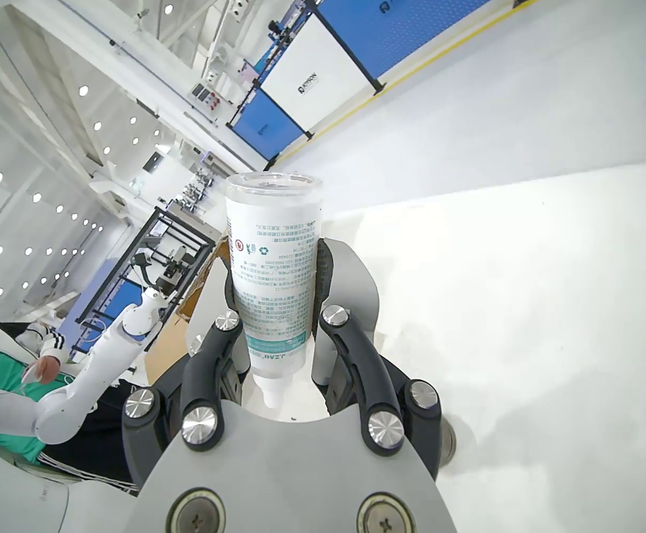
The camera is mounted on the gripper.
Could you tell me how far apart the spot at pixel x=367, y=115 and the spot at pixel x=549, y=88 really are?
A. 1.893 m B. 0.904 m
A.
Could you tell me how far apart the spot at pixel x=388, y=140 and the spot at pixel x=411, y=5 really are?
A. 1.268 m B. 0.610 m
A.
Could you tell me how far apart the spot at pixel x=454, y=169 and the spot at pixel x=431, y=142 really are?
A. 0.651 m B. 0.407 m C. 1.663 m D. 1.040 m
B.
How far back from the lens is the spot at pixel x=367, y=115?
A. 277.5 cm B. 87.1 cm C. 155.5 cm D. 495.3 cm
A.
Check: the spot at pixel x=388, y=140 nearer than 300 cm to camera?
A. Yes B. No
A.
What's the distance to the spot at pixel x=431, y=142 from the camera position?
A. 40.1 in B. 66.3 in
B.
